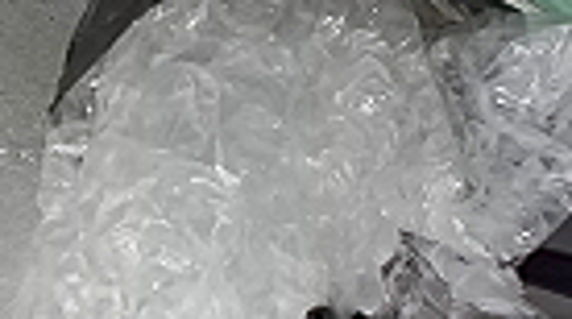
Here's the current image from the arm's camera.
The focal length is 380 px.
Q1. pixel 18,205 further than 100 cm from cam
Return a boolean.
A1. False

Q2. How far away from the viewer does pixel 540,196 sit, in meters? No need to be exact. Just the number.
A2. 0.18

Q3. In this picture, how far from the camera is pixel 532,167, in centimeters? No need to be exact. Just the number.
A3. 18

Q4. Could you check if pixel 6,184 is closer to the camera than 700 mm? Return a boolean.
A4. True

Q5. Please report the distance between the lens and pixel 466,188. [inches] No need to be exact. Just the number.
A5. 8

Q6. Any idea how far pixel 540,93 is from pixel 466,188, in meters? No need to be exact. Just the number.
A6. 0.05

